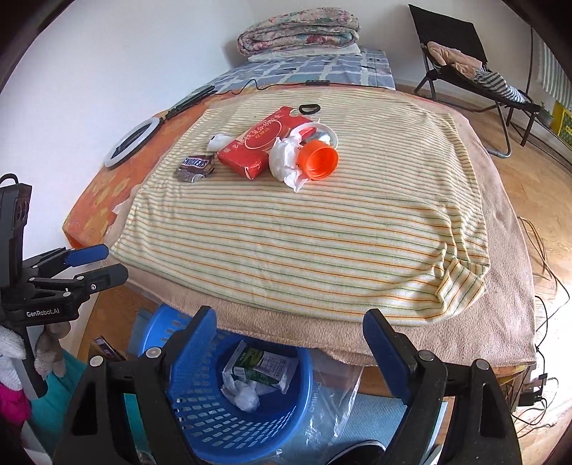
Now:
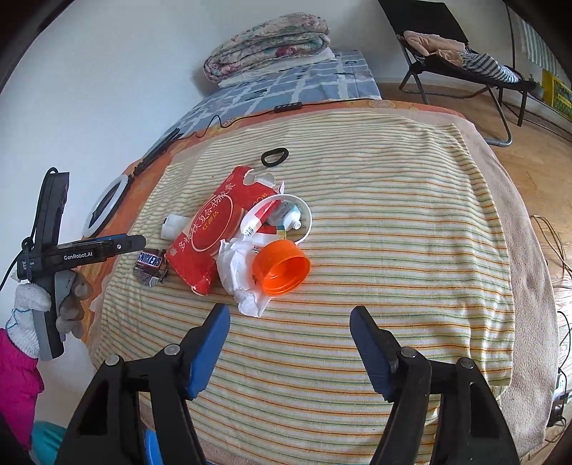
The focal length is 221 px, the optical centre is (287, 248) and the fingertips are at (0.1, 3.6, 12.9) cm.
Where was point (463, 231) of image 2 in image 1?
[443, 169]
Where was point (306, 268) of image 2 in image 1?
[334, 163]
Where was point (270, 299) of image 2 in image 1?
[305, 182]
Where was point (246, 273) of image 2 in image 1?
[293, 158]
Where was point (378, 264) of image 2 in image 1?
[382, 173]
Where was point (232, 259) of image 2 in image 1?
[286, 147]
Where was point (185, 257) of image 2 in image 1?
[238, 153]
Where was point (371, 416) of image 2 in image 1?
[384, 264]
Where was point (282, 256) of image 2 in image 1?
[323, 146]
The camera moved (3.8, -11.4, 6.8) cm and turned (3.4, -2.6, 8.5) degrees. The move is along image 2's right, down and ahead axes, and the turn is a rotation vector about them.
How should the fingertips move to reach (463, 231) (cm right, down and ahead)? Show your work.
In image 1: (443, 169)
Lens distortion: too large to triangulate
Estimated depth ≈ 17.0 cm
Right of the camera ≈ 17.8 cm
Down from the camera ≈ -1.7 cm
From the fingertips = (right, down, depth) − fingertips = (17.8, -1.7, 17.0) − (0.1, 3.6, 12.9) = (17.7, -5.3, 4.1) cm
Would the fingertips close on that exact spot? no
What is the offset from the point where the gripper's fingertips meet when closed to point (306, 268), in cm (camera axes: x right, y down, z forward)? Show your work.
In image 1: (334, 163)
Lens distortion: too large to triangulate
Estimated depth ≈ 18.5 cm
Right of the camera = (x − centre x) × depth / focal length = (306 − 287) × 18.5 / 221 = 1.6 cm
Down from the camera = (y − centre y) × depth / focal length = (268 − 248) × 18.5 / 221 = 1.7 cm
From the fingertips = (right, down, depth) − fingertips = (1.6, 1.7, 18.5) − (0.1, 3.6, 12.9) = (1.5, -1.9, 5.6) cm
Would the fingertips close on that exact spot? no
